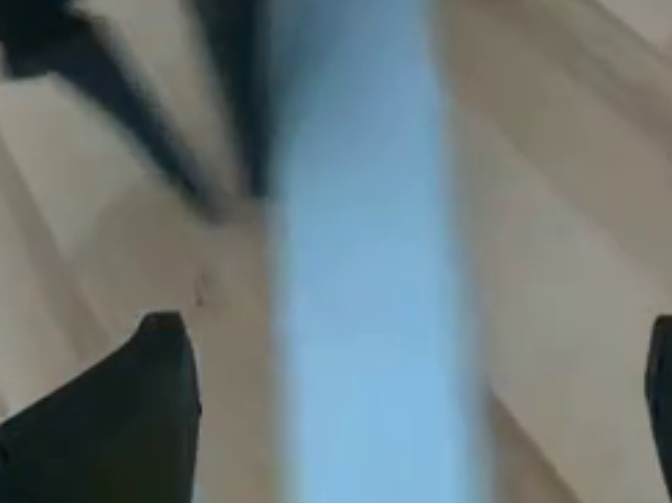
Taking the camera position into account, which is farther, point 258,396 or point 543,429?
point 258,396

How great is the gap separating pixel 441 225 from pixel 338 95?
54 mm

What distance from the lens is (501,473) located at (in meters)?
0.221

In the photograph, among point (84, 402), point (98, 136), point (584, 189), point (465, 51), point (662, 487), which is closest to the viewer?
point (84, 402)

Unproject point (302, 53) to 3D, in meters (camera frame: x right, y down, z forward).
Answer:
(-0.010, -0.062, 0.276)

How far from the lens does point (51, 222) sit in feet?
1.029

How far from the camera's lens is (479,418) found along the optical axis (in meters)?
0.227

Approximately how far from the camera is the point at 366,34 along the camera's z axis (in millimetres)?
268

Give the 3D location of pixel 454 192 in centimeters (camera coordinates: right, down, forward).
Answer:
(3.3, -1.7, 24.7)

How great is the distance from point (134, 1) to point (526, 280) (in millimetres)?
184

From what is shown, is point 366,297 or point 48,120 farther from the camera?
point 48,120

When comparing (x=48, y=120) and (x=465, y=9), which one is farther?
(x=48, y=120)

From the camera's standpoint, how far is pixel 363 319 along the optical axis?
245 millimetres

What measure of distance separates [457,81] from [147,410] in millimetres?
192

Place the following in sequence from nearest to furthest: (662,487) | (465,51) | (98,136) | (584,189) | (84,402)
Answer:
(84,402), (662,487), (584,189), (465,51), (98,136)

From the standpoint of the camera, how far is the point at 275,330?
10.29 inches

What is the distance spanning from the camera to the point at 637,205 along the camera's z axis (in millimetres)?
223

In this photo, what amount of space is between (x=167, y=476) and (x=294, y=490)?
0.528 ft

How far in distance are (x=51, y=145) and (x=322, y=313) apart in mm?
135

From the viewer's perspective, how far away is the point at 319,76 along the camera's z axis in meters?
0.272

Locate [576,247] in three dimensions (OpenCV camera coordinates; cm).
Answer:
(6.1, -0.1, 22.7)

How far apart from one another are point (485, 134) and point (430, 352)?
63mm

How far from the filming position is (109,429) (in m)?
0.074
